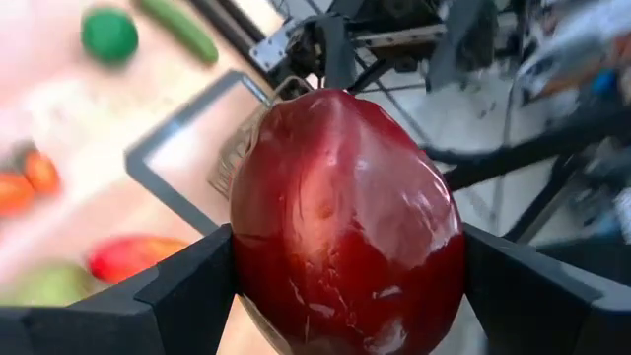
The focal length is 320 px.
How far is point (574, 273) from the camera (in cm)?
6.6
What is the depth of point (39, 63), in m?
0.41
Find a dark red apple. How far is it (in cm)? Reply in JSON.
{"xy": [344, 222], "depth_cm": 7.6}
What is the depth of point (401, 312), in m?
0.08
